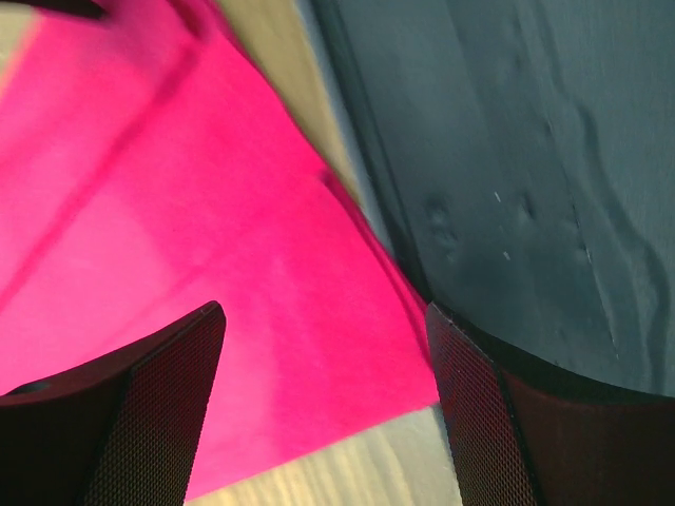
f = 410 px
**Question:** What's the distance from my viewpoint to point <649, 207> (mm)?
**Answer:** 134 mm or so.

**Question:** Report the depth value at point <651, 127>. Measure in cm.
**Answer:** Approximately 12.9 cm.

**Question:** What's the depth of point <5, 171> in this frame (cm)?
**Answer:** Close to 26.4 cm.

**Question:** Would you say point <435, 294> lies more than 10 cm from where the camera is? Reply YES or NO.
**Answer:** YES

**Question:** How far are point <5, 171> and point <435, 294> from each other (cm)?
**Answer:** 28.1 cm

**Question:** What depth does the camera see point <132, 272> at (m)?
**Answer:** 0.236 m, roughly.

